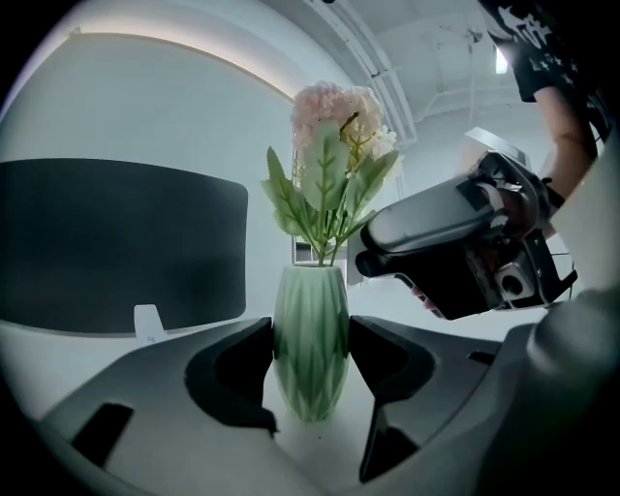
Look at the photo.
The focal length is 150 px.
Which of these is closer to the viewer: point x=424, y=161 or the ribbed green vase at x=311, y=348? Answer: ribbed green vase at x=311, y=348
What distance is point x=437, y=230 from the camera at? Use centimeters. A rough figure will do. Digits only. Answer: 6
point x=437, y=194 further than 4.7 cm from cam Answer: Yes
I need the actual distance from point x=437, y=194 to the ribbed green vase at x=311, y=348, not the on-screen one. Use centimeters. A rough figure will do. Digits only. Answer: 11
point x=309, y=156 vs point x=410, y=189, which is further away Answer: point x=410, y=189
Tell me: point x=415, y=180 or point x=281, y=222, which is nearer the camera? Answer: point x=281, y=222
